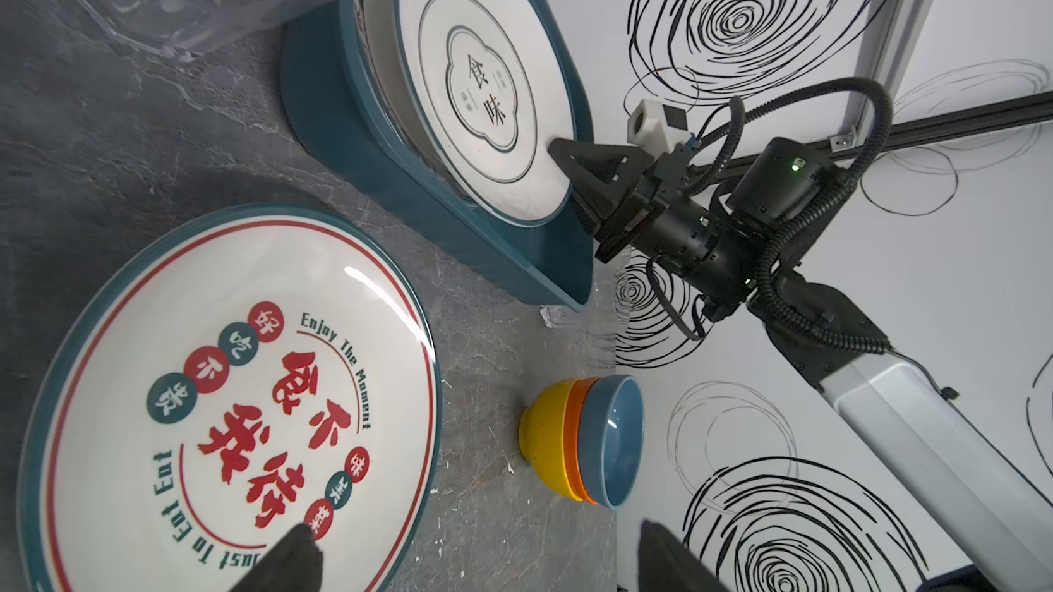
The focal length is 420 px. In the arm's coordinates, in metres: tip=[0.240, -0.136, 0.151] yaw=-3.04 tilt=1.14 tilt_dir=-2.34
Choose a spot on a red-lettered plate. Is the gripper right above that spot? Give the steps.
Red-lettered plate: pixel (232, 426)
Spot straight below the gripper: (171, 471)
Gap right in the picture ≈ 0.023 m
Gap up in the picture ≈ 0.014 m
Picture right, in the arm's axes = (cos(yaw), sin(yaw)) = (cos(-3.04), sin(-3.04)) = (-0.995, -0.101)
Picture up, in the arm's axes = (-sin(yaw), cos(yaw)) = (0.101, -0.995)
Move = gap right × picture right + gap up × picture up = 0.023 × (-0.995, -0.101) + 0.014 × (0.101, -0.995) = (-0.021, -0.016) m
Goal = tip + move = (0.240, -0.136) + (-0.021, -0.016) = (0.219, -0.152) m
Distance to move = √((-0.021)² + (-0.016)²) = 0.026 m
Lined up (within 0.02 m)? 0.026 ≥ 0.02, so no
